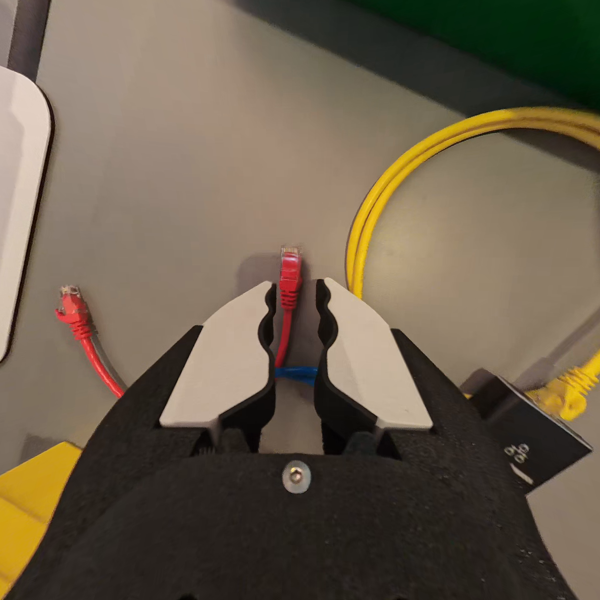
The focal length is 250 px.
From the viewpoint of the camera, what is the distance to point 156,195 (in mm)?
173

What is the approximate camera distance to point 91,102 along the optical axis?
17.0 centimetres

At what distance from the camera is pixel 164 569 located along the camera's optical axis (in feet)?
0.126

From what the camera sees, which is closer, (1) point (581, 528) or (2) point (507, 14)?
(2) point (507, 14)

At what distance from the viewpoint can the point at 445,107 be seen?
0.144 m

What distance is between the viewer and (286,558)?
0.040 m

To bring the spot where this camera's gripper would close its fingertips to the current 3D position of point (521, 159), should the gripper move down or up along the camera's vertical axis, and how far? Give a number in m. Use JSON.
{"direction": "up", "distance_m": 0.071}

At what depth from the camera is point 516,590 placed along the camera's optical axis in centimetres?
3.7

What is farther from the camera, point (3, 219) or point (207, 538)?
point (3, 219)

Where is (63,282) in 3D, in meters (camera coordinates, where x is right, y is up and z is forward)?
(-0.180, 0.013, 0.191)

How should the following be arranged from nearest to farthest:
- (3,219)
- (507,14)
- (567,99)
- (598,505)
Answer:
(507,14), (567,99), (598,505), (3,219)

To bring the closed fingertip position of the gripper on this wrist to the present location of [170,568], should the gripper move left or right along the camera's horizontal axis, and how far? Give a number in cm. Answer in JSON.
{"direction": "left", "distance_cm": 1.9}

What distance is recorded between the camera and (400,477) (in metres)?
0.049

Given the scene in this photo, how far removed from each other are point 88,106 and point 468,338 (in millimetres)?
294

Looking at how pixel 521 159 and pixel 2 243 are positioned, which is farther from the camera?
pixel 2 243

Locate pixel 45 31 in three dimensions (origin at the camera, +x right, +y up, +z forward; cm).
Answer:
(-16.9, 17.9, 16.7)

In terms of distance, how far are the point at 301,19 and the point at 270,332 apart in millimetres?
183

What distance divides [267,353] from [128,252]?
0.520ft

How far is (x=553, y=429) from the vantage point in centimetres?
13.1

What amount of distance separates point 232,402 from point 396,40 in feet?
0.667

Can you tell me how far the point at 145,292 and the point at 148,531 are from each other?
0.565ft

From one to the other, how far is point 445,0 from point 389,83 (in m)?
0.036

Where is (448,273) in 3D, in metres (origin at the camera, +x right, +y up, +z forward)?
(0.091, 0.016, 0.155)

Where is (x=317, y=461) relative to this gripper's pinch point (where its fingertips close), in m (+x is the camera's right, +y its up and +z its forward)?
(0.005, -0.042, -0.092)

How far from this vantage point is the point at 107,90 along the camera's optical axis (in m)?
0.167

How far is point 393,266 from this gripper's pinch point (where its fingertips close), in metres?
0.063

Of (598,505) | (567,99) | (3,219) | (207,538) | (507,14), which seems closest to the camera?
(207,538)
